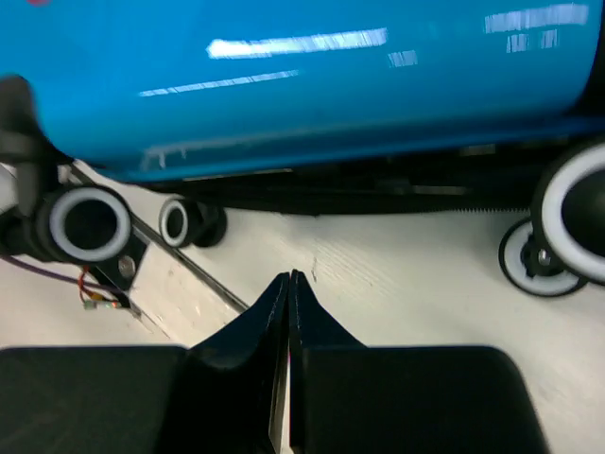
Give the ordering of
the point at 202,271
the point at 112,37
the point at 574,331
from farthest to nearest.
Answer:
the point at 202,271
the point at 574,331
the point at 112,37

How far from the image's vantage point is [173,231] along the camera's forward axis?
400mm

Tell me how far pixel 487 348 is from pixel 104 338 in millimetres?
561

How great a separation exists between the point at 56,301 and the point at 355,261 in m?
0.468

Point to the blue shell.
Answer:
(312, 85)

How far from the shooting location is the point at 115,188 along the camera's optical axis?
19.41 inches

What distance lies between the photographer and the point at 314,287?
1.187 ft

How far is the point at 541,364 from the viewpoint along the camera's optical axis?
0.912 ft

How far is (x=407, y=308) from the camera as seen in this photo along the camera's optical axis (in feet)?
1.059

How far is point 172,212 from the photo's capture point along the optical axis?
397mm

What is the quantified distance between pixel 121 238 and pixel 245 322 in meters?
0.190

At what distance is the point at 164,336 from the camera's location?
0.449 metres

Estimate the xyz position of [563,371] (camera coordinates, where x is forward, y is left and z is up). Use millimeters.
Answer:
(272, -191, -104)

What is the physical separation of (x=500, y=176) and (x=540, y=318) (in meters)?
0.114

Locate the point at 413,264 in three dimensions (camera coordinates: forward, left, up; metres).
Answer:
(0.321, -0.094, -0.030)

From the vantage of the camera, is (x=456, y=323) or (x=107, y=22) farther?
(x=456, y=323)

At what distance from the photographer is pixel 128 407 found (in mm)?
30

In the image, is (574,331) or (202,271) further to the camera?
(202,271)
